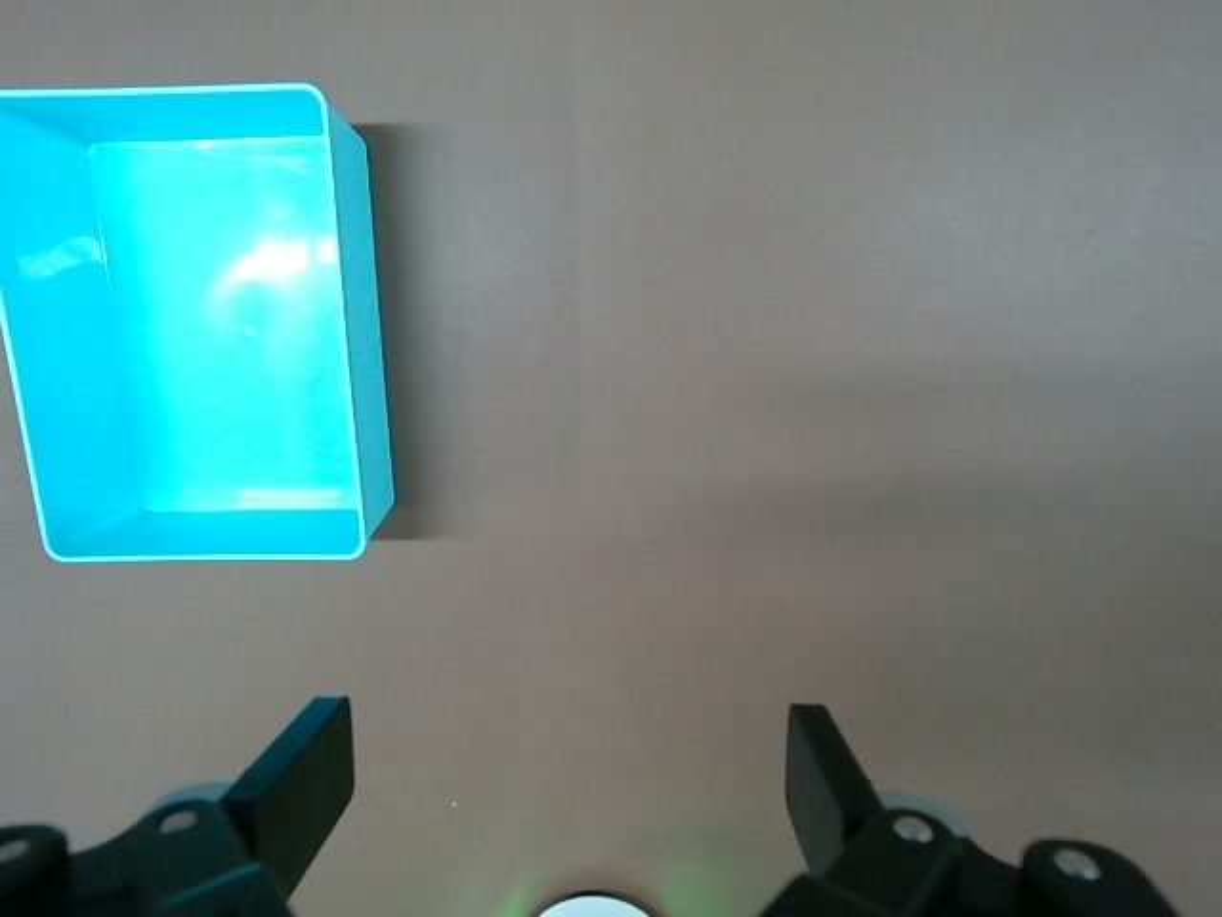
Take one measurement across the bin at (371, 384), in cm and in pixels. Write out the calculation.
Actual size ~ 32.7 cm
Edges: (190, 86), (201, 558)
Size in pixels = sqrt((201 - 190)**2 + (558 - 86)**2) = 472 px
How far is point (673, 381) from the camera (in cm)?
60.7
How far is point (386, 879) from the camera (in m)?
0.716
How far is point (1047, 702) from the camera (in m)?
0.663
